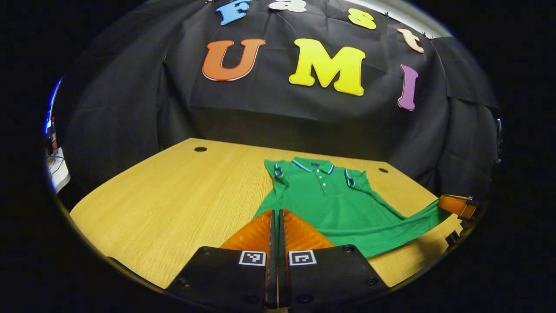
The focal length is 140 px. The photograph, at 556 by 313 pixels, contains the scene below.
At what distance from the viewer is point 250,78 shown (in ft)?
1.603

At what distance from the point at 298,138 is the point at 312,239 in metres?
0.534

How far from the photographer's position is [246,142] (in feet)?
1.952

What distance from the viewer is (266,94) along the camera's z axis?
51.7cm

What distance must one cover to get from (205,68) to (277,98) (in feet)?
1.302

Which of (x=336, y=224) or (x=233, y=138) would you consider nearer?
(x=336, y=224)

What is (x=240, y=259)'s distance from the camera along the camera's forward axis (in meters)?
0.053

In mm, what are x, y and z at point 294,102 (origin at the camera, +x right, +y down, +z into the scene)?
(76, -261, 525)

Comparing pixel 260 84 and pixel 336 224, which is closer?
pixel 336 224

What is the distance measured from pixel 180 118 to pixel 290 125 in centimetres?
53.9

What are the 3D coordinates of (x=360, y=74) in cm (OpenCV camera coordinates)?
(39.7, -44.5, 44.9)

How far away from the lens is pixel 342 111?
0.528 metres

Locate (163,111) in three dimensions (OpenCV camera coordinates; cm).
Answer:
(-60.9, -29.1, 52.6)

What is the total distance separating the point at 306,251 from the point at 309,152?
56.3 cm

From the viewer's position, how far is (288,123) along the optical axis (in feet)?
1.837

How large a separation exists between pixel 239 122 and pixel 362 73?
64.3cm

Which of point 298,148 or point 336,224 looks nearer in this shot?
point 336,224

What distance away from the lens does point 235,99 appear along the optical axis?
52.2cm

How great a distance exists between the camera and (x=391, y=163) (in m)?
0.606

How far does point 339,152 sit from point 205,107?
0.654 metres

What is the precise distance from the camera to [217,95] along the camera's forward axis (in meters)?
0.513
